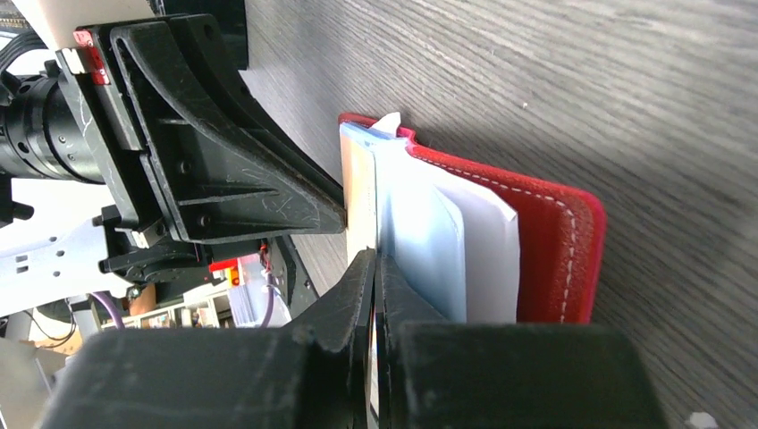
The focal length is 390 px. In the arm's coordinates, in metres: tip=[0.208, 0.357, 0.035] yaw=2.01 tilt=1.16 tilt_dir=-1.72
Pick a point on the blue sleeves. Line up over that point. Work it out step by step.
Blue sleeves: pixel (420, 232)
Going straight down, the gripper lands at: (417, 249)
Gap right in the image ~ 0.023 m
Gap up in the image ~ 0.019 m
Image right, in the arm's axes = (cos(yaw), sin(yaw)) = (cos(2.01), sin(2.01)) = (-0.425, 0.905)
Image up, in the arm's axes = (-sin(yaw), cos(yaw)) = (-0.905, -0.425)
Move = gap right * image right + gap up * image up = 0.023 * (-0.425, 0.905) + 0.019 * (-0.905, -0.425) = (-0.027, 0.013) m
Target = tip + move = (0.208, 0.357) + (-0.027, 0.013) = (0.181, 0.370) m
Distance to move = sqrt((-0.027)**2 + 0.013**2) = 0.030 m
Lined up before the move (within 0.02 m)? 0.030 >= 0.02, so no
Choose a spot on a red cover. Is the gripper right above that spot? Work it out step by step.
Red cover: pixel (554, 241)
Going straight down, the gripper lands at: (417, 249)
Gap right in the image ~ 0.064 m
Gap up in the image ~ 0.030 m
Image right, in the arm's axes = (cos(yaw), sin(yaw)) = (cos(2.01), sin(2.01)) = (-0.425, 0.905)
Image up, in the arm's axes = (-sin(yaw), cos(yaw)) = (-0.905, -0.425)
Move = gap right * image right + gap up * image up = 0.064 * (-0.425, 0.905) + 0.030 * (-0.905, -0.425) = (-0.054, 0.045) m
Target = tip + move = (0.208, 0.357) + (-0.054, 0.045) = (0.154, 0.402) m
Distance to move = sqrt((-0.054)**2 + 0.045**2) = 0.070 m
Lined up (within 0.02 m)? 0.070 >= 0.02, so no
